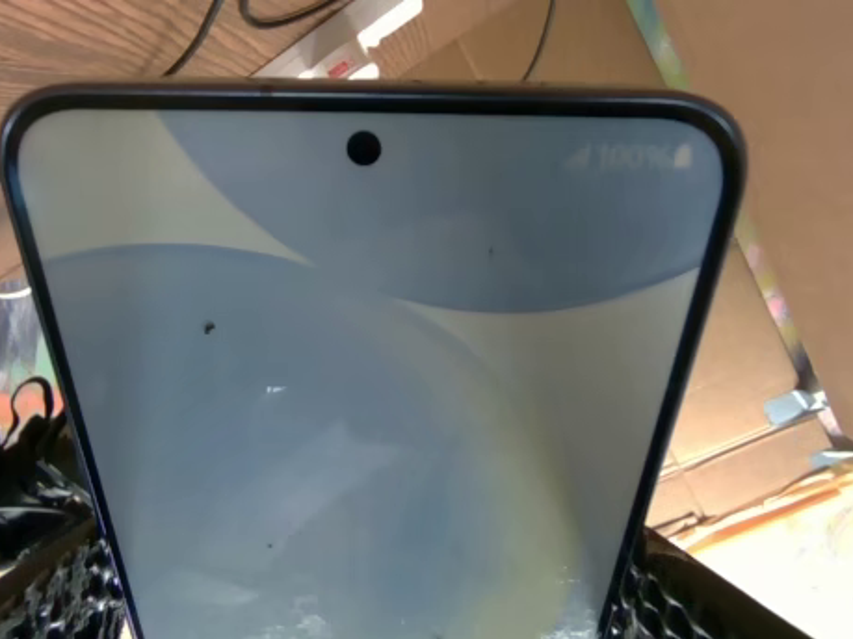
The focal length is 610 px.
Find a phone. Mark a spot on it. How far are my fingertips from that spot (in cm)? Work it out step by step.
Where the fingertips would meet: at (372, 548), depth ≈ 9.5 cm
Phone: at (374, 277), depth ≈ 6.6 cm
Ahead = object depth - fingertip depth = 6.6 - 9.5 = -2.9 cm
Right of the fingertips ≈ 0.0 cm
Down from the fingertips ≈ -4.0 cm
Straight-line distance = √(ahead² + right² + down²) = √((-2.9)² + 0.0² + (-4.0)²) = 4.9 cm
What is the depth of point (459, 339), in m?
0.069
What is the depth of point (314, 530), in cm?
8.2
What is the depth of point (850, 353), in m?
0.725
